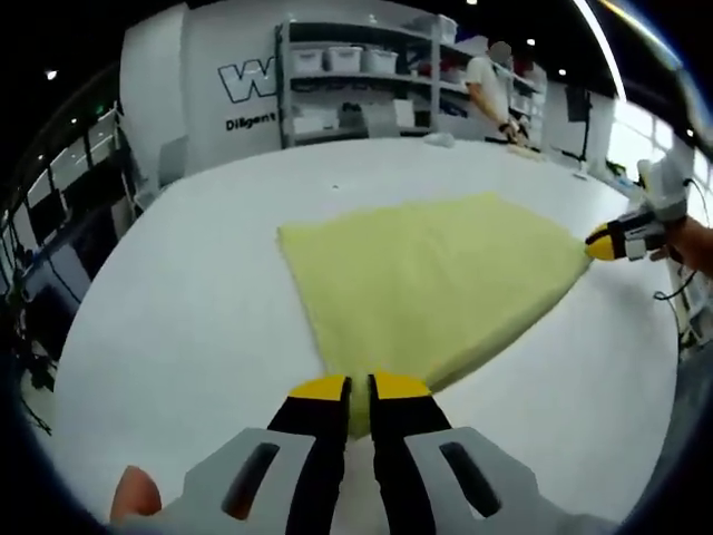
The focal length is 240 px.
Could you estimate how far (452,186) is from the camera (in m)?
0.408

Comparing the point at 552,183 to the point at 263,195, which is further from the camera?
the point at 552,183

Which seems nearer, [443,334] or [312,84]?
[443,334]

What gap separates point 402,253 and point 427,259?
24 mm

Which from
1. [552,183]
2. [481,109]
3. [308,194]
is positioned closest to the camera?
[308,194]

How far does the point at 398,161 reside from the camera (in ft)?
1.855

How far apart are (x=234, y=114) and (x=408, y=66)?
84.19 inches

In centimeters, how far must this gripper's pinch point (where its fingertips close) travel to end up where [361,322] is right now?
3.6

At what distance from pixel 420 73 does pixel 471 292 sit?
121.14 inches

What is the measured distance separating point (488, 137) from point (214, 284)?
1.722m

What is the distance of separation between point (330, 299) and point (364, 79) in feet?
9.272

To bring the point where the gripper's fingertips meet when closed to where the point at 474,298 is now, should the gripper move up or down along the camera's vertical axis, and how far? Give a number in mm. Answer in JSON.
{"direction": "up", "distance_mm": 26}

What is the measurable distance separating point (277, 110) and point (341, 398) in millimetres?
2645

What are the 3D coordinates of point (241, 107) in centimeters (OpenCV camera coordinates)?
(-120.6, -159.7, 175.0)

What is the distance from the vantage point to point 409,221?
0.897 ft

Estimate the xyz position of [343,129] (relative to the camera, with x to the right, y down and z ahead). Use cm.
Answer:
(-15.7, -121.5, 185.1)

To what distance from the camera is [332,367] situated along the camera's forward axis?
0.134 metres

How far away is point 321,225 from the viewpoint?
276 mm

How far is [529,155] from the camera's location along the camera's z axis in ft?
2.968

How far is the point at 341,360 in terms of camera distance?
0.137 m

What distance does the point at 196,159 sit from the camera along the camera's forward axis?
5.874ft

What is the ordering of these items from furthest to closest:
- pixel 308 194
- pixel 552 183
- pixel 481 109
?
pixel 481 109
pixel 552 183
pixel 308 194

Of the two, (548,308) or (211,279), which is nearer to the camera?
(548,308)

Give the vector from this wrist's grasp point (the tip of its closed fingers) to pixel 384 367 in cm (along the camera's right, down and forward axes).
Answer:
(1.6, 0.9, 0.6)

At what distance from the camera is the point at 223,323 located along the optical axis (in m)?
0.165

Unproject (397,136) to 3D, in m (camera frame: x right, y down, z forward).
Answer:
(0.326, -1.187, 1.912)

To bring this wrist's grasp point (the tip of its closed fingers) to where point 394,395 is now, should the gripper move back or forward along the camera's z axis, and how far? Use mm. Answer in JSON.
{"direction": "back", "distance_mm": 37}
